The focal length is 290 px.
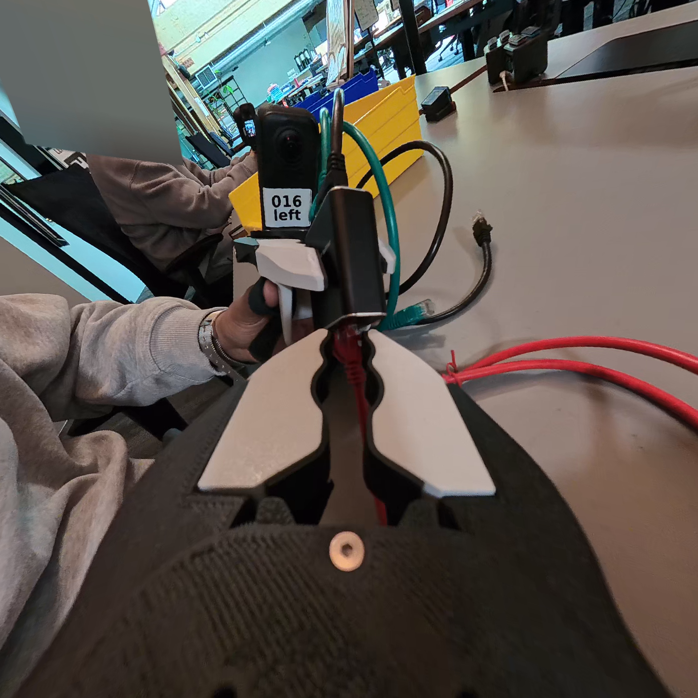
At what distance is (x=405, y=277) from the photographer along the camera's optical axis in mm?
301

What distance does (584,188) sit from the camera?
26.2 centimetres

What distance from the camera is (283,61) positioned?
16.153 feet

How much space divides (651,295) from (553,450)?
4.63 inches

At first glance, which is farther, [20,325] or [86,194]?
[86,194]

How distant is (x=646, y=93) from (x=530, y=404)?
0.396 meters

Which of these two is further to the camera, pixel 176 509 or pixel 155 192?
pixel 155 192

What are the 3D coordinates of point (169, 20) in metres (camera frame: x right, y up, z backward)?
(-2.756, 5.051, -4.498)

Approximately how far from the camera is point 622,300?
181mm

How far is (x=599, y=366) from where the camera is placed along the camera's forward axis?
6.45 inches

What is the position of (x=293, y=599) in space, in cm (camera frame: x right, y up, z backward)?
(-0.9, -3.8, -4.5)

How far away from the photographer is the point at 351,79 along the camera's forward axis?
32.52 inches

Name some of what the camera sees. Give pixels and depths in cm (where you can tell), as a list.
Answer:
- yellow bin (381,124): 42.3 cm
- grey table (566,189): 27.3 cm
- switch (355,257): 12.5 cm
- red cord (566,365)

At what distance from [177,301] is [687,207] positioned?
0.454 m

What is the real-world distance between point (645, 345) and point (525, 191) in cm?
22.8

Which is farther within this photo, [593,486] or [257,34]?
[257,34]

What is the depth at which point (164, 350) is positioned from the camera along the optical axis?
0.306 metres

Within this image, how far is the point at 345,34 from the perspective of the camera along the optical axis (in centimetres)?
86.7
